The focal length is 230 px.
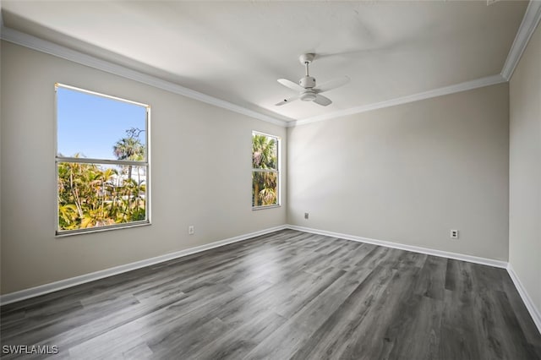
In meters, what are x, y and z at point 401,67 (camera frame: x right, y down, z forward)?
(1.68, -1.45, 2.97)

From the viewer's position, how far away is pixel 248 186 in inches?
189

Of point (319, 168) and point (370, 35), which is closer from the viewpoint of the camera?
point (370, 35)

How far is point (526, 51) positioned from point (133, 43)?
4.12 metres

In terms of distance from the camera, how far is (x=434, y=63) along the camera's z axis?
289 cm

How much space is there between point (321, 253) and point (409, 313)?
5.65ft

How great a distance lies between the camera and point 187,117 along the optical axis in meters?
3.74

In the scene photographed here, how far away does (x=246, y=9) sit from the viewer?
200cm

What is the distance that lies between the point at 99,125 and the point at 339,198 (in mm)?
4234

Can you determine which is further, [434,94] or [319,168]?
[319,168]

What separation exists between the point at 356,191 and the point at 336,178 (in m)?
0.49

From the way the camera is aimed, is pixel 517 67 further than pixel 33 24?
Yes

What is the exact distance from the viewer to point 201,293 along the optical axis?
2.45 m

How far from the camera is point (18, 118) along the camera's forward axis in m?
2.32

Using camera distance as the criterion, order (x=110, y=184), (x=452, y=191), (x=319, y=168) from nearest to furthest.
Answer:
(x=110, y=184) < (x=452, y=191) < (x=319, y=168)

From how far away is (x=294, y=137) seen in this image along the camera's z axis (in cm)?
563

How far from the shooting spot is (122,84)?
9.99 feet

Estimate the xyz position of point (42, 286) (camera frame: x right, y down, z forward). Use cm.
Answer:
(-239, 112, 242)

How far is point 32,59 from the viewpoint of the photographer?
239cm

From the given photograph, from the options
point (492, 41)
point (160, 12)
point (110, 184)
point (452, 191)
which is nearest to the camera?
point (160, 12)

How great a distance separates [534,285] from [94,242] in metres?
4.56

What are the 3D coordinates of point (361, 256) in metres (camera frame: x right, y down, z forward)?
(1.44, 1.21, 3.65)

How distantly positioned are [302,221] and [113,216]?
12.3 feet
